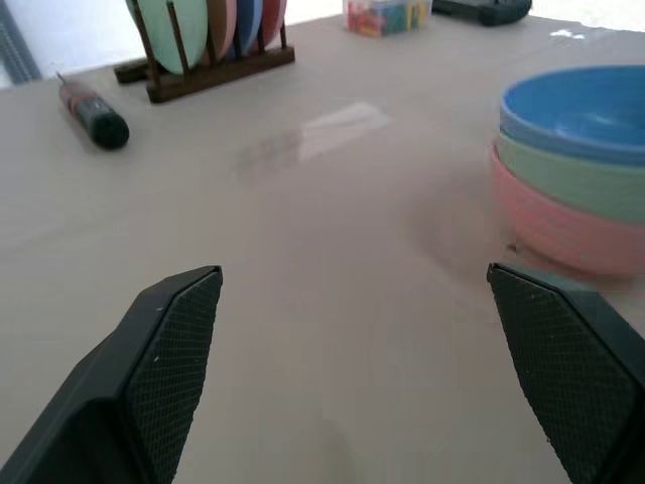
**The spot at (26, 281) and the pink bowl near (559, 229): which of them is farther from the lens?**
The spot at (26, 281)

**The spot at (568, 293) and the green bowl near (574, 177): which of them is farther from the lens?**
The green bowl near (574, 177)

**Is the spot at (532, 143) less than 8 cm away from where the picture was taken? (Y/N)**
N

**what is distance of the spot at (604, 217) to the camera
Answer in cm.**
About 17.9 cm

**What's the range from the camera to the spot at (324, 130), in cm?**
About 39.5 cm

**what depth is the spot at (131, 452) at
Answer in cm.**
About 6.1 cm

